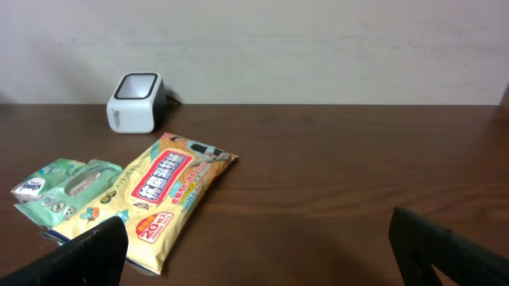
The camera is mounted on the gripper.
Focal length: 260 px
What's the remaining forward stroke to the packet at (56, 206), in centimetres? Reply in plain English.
The remaining forward travel before the fingers are even with the packet at (56, 206) is 16.4 centimetres.
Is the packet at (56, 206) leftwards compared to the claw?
Yep.
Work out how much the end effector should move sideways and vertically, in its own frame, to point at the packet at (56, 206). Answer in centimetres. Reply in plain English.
To line the gripper up with the packet at (56, 206) in its own frame, it should move 22.7 centimetres to the left and 11.9 centimetres down.
